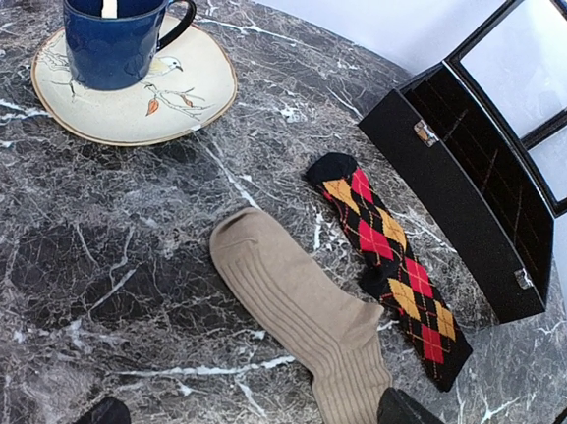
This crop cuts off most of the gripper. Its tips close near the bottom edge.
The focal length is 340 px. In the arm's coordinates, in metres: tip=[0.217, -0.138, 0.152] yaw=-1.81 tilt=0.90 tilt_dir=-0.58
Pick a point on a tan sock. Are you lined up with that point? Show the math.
Tan sock: at (319, 323)
Going straight down, the gripper lands at: (174, 390)
Gap right in the image ≈ 0.117 m
Gap up in the image ≈ 0.053 m
Image right, in the arm's axes = (cos(yaw), sin(yaw)) = (cos(-1.81), sin(-1.81)) = (-0.237, -0.972)
Image up, in the arm's axes = (-sin(yaw), cos(yaw)) = (0.972, -0.237)
Move = gap right · image right + gap up · image up = 0.117 · (-0.237, -0.972) + 0.053 · (0.972, -0.237) = (0.024, -0.126) m
Goal = tip + move = (0.217, -0.138) + (0.024, -0.126) = (0.241, -0.264) m
Distance to move = √(0.024² + (-0.126)²) = 0.128 m
Lined up (within 0.02 m)? 0.128 ≥ 0.02, so no
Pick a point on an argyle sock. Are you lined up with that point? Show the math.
Argyle sock: at (396, 280)
Going straight down, the gripper lands at: (174, 390)
Gap right in the image ≈ 0.215 m
Gap up in the image ≈ 0.098 m
Image right, in the arm's axes = (cos(yaw), sin(yaw)) = (cos(-1.81), sin(-1.81)) = (-0.237, -0.972)
Image up, in the arm's axes = (-sin(yaw), cos(yaw)) = (0.972, -0.237)
Move = gap right · image right + gap up · image up = 0.215 · (-0.237, -0.972) + 0.098 · (0.972, -0.237) = (0.044, -0.232) m
Goal = tip + move = (0.217, -0.138) + (0.044, -0.232) = (0.261, -0.370) m
Distance to move = √(0.044² + (-0.232)²) = 0.236 m
Lined up (within 0.02 m)? 0.236 ≥ 0.02, so no
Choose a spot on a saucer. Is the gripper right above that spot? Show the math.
Saucer: at (189, 87)
Going straight down, the gripper lands at: (174, 390)
Gap right in the image ≈ -0.009 m, ignoring height (the point only appears right of the landing spot because of the viewpoint)
Gap up in the image ≈ 0.270 m
Image right, in the arm's axes = (cos(yaw), sin(yaw)) = (cos(-1.81), sin(-1.81)) = (-0.237, -0.972)
Image up, in the arm's axes = (-sin(yaw), cos(yaw)) = (0.972, -0.237)
Move = gap right · image right + gap up · image up = -0.009 · (-0.237, -0.972) + 0.270 · (0.972, -0.237) = (0.265, -0.055) m
Goal = tip + move = (0.217, -0.138) + (0.265, -0.055) = (0.482, -0.193) m
Distance to move = √(0.265² + (-0.055)²) = 0.271 m
Lined up (within 0.02 m)? 0.271 ≥ 0.02, so no
